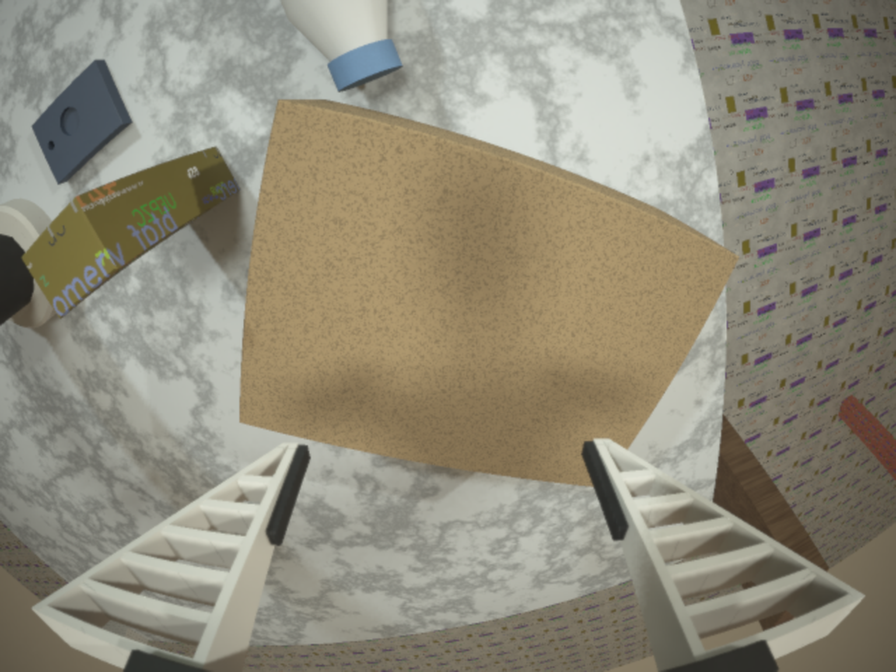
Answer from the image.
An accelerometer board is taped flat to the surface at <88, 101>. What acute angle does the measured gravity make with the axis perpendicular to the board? 0 deg.
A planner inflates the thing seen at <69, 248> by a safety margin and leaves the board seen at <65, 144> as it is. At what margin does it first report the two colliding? 4.2 centimetres.
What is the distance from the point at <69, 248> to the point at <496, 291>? 15.0 centimetres.
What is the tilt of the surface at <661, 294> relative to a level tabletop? 0 deg.
